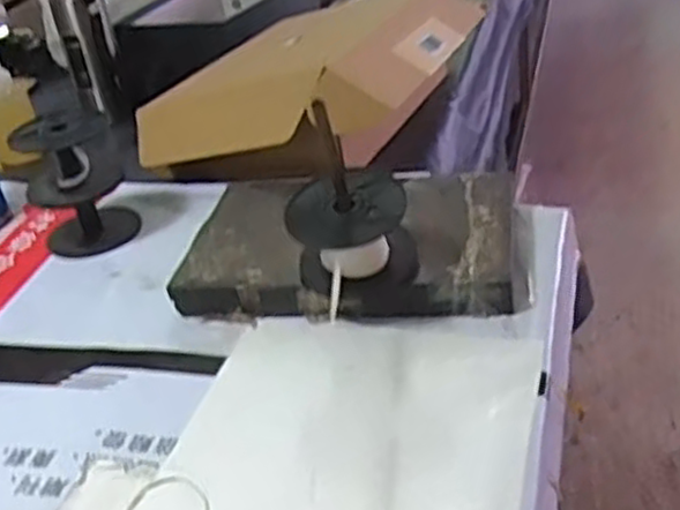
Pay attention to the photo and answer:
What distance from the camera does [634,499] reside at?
4.729ft

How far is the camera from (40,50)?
1.54 metres

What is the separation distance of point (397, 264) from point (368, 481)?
0.20m

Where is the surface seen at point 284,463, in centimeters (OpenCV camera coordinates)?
(-3.7, 14.0, 55.4)

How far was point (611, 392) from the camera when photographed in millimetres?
1646

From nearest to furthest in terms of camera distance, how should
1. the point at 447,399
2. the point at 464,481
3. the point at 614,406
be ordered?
the point at 464,481
the point at 447,399
the point at 614,406

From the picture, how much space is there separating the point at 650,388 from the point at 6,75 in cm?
129.5

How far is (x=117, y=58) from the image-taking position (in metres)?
1.20

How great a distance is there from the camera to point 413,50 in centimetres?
93.2

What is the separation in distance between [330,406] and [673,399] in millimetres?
1215

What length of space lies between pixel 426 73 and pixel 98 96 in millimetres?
540

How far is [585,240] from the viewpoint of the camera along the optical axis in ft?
7.07

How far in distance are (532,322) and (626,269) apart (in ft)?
5.00

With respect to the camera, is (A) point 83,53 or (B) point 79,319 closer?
(B) point 79,319

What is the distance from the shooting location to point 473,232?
703 millimetres

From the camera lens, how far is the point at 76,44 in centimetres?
117.0

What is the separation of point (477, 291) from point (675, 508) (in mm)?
985

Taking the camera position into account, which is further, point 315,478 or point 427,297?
point 427,297

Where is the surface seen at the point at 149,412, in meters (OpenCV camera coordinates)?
(-0.143, 0.118, 0.619)

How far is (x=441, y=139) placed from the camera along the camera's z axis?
3.251 feet

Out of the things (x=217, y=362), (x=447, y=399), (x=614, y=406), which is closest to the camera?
(x=447, y=399)

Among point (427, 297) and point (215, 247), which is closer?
point (427, 297)

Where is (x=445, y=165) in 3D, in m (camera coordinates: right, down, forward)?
(0.123, -0.105, 0.963)
